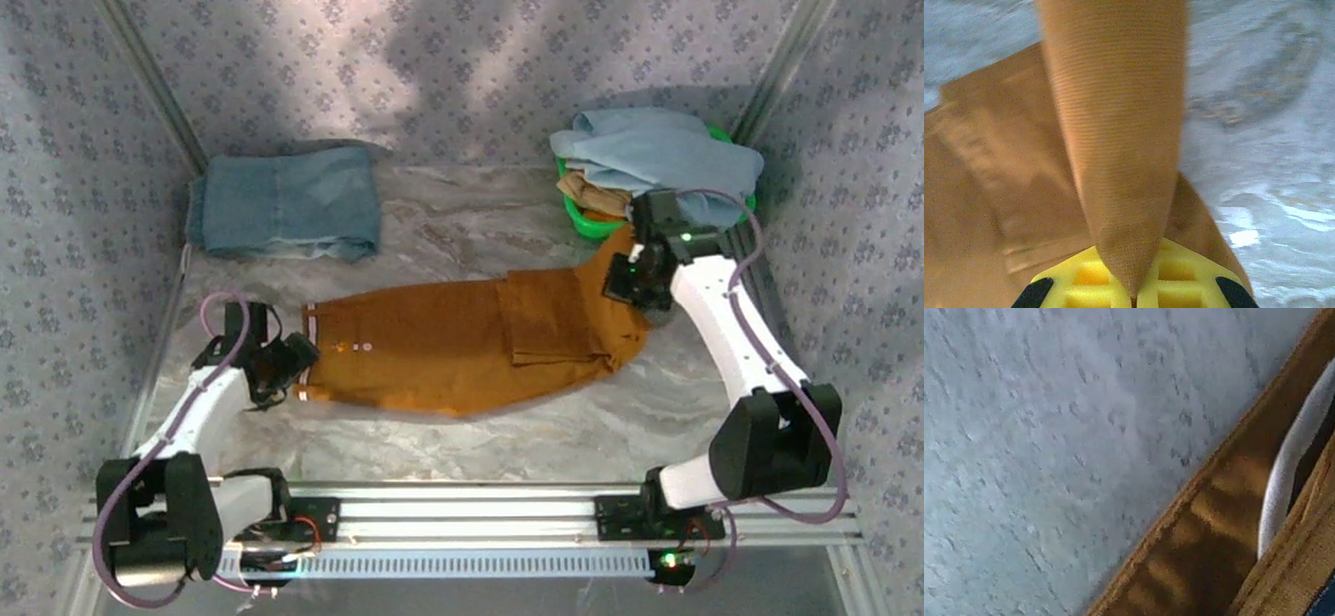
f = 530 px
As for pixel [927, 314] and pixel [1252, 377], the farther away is pixel [1252, 377].
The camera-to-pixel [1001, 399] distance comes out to 10.7 cm.
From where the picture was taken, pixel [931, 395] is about 10.1 cm away.
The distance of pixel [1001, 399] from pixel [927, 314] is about 2.2 cm.
